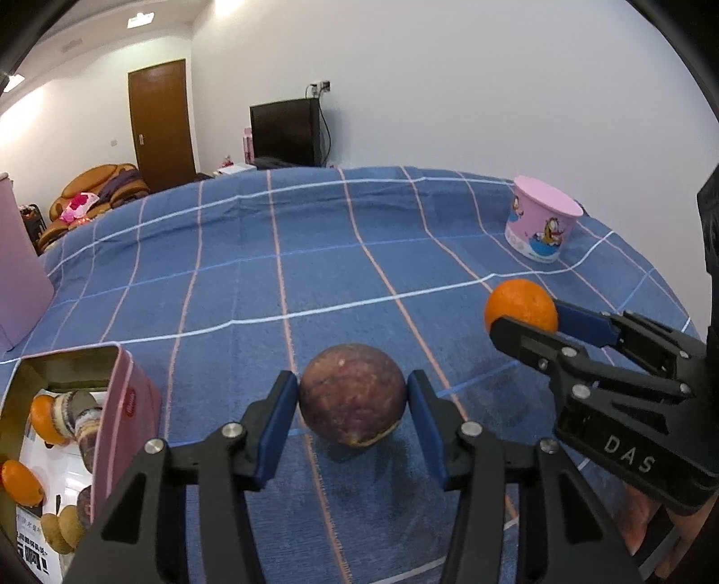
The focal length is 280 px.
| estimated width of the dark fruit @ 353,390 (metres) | 0.045 |
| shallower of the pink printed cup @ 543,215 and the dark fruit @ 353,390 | dark fruit |
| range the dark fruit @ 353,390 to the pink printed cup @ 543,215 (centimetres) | 29.9 |
